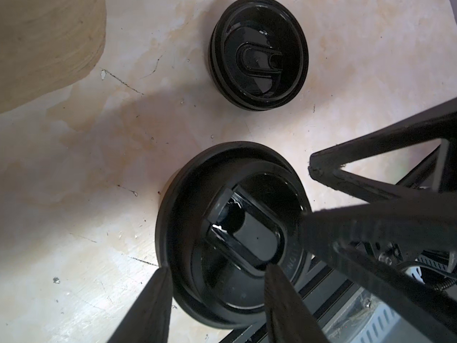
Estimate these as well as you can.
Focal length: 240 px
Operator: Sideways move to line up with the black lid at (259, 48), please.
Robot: 41 mm to the right
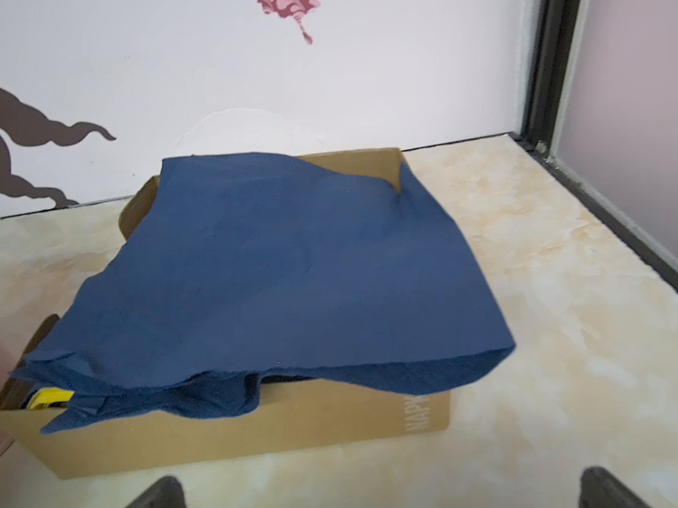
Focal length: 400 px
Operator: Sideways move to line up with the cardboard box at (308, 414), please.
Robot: 37 mm to the left
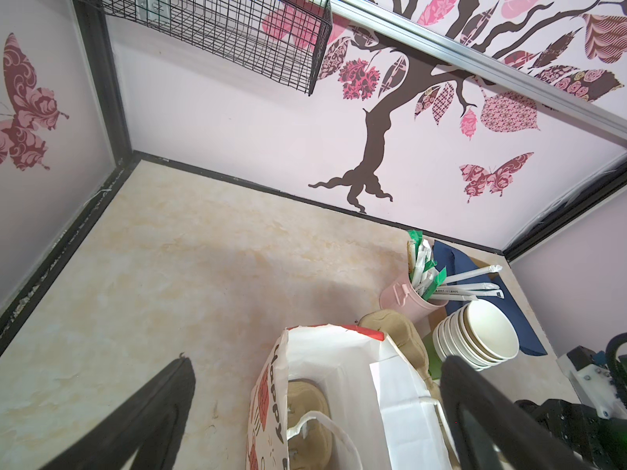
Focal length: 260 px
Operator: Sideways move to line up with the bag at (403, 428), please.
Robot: 82 mm to the right
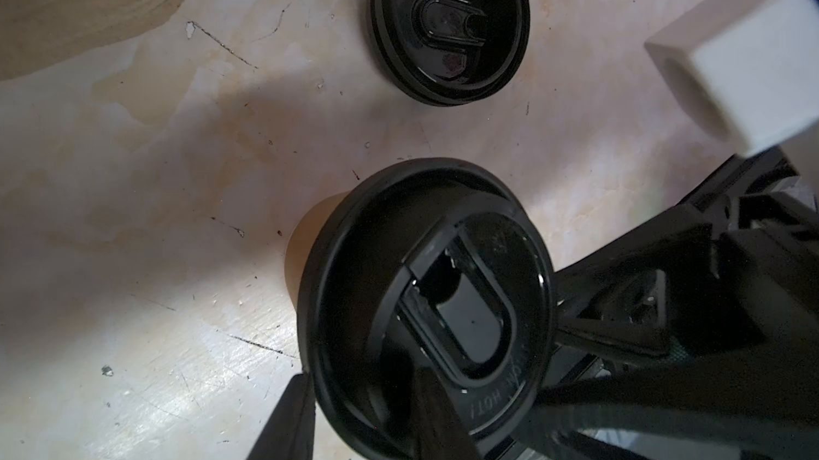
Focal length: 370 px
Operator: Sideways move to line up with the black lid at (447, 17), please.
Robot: 49 mm to the right
